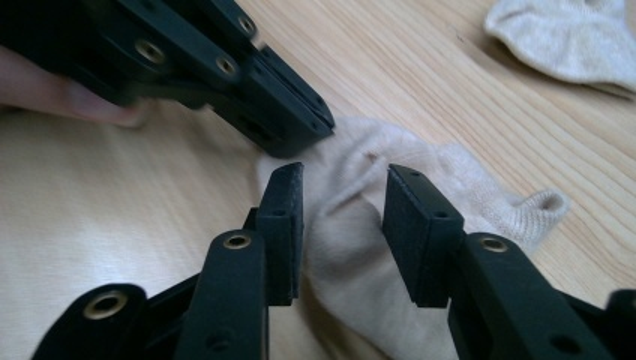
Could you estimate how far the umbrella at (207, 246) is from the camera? no umbrella in view
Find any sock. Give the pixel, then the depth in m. (353, 225), 0.101 m
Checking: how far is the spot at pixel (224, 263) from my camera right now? 0.061 m
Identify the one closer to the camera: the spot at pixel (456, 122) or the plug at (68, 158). not in view
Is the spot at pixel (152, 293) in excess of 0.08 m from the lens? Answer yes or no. yes
